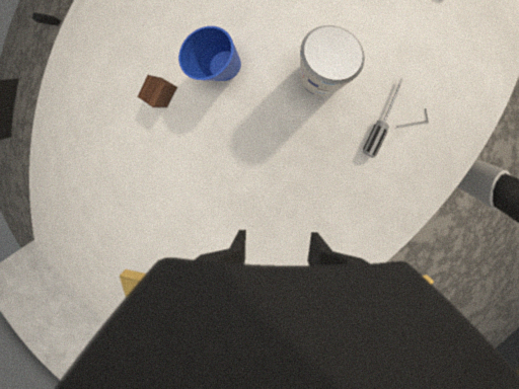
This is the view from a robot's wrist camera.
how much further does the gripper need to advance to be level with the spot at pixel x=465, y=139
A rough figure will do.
About 17 centimeters

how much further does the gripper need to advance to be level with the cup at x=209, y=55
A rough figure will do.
About 21 centimeters

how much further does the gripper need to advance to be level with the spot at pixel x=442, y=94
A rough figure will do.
About 17 centimeters

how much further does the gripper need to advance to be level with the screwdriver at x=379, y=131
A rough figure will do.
About 18 centimeters

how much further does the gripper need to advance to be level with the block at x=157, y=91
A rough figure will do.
About 21 centimeters

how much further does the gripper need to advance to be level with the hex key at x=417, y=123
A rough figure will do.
About 19 centimeters

